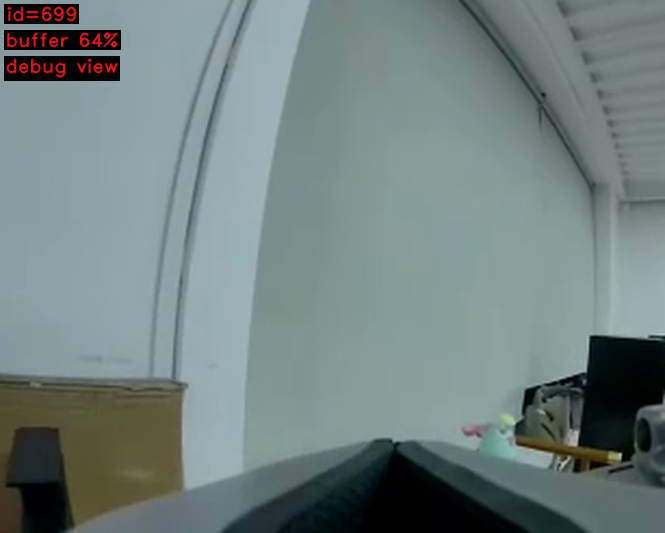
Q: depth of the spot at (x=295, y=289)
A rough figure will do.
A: 76 centimetres.
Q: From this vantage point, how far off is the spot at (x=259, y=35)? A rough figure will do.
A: 48 centimetres.
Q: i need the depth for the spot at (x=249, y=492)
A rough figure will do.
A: 7 centimetres.
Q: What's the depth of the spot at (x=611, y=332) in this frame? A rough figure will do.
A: 277 centimetres.
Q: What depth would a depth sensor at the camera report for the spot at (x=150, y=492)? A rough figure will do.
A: 35 centimetres.
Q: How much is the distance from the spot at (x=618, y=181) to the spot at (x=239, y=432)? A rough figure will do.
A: 477 centimetres.
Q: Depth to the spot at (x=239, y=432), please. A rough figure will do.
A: 45 centimetres.
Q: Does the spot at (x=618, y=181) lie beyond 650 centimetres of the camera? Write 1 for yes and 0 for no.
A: 0
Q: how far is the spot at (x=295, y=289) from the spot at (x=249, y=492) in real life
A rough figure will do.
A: 69 centimetres.
